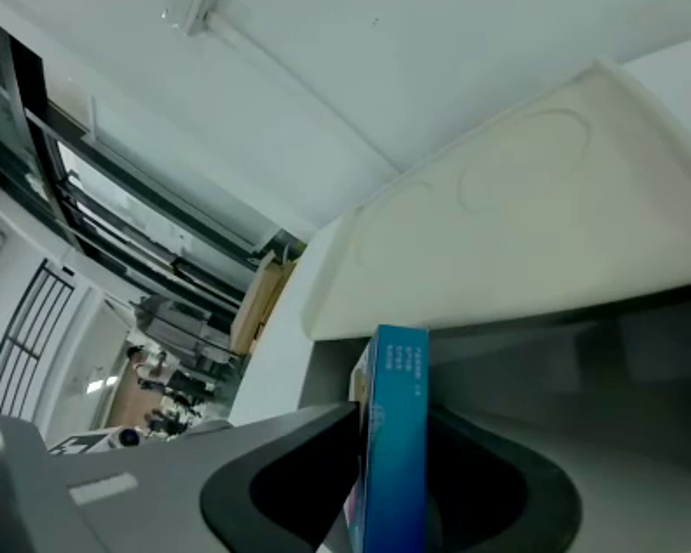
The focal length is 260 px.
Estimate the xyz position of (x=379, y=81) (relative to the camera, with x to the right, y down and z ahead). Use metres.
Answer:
(0.045, -0.318, 0.370)

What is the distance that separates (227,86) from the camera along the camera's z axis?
445 millimetres

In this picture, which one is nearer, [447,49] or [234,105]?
[447,49]

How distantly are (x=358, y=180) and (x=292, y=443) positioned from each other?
0.550 metres

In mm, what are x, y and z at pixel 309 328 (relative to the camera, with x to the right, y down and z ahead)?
(-29, 41, 209)

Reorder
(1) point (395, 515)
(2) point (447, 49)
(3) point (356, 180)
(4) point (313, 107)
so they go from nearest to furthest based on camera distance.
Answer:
(1) point (395, 515)
(2) point (447, 49)
(4) point (313, 107)
(3) point (356, 180)

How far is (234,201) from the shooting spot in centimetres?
131.3

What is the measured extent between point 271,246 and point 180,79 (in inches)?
46.65

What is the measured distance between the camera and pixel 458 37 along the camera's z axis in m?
0.275

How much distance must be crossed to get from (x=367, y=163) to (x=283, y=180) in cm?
21.9

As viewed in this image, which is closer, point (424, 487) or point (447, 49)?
point (424, 487)

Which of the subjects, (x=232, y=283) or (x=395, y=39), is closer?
(x=395, y=39)

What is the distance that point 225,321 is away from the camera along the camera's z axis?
9.947 feet

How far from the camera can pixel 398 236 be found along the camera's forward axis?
180mm

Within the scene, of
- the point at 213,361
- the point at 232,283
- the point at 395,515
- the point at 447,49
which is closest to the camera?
the point at 395,515

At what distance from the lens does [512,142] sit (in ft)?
0.410

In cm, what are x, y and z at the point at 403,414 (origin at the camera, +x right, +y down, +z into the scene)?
(2.0, 5.1, 8.9)

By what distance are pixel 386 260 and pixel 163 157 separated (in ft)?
4.896

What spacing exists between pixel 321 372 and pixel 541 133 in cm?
21.8

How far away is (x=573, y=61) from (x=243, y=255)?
165.8cm

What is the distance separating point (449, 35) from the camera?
27.7 centimetres

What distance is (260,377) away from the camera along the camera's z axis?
490 millimetres

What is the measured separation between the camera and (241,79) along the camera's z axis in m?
0.427
